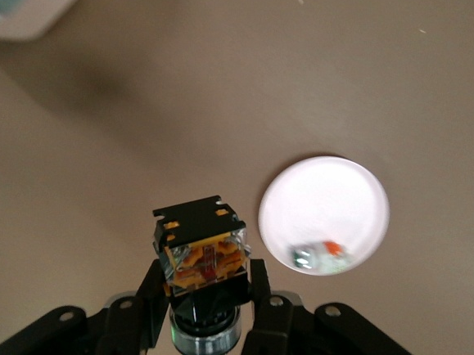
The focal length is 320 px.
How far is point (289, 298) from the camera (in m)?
0.121
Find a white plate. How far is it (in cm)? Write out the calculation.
Pixel: (327, 197)
Edges: (259, 215), (388, 215)
Span in the image = 388 - 259 = 129 px
True span ≈ 19.0 cm
Depth = focal length × true span / span in the image = 320 × 19.0 / 129 = 47.1 cm
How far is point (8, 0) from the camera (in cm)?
26.8
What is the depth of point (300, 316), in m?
0.113
